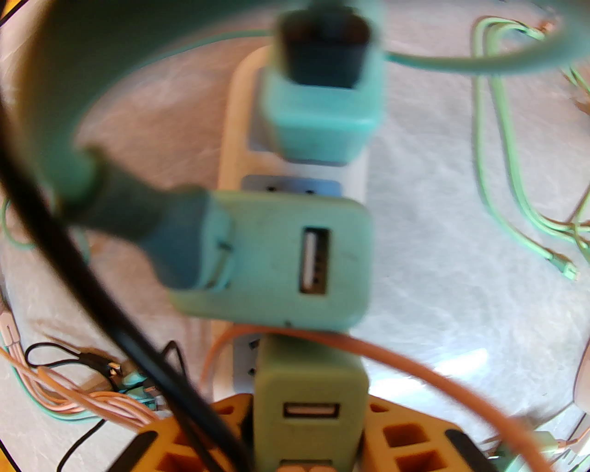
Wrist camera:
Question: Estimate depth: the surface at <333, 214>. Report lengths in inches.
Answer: 2.6 in

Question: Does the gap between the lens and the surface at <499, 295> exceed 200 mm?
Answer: No

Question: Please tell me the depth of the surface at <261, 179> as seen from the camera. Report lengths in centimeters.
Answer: 10.0 cm

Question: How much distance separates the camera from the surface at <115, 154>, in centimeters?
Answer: 13.0 cm

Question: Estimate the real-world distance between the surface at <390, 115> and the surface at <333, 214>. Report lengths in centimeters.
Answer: 9.1 cm

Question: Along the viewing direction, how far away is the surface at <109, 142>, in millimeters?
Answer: 129 mm

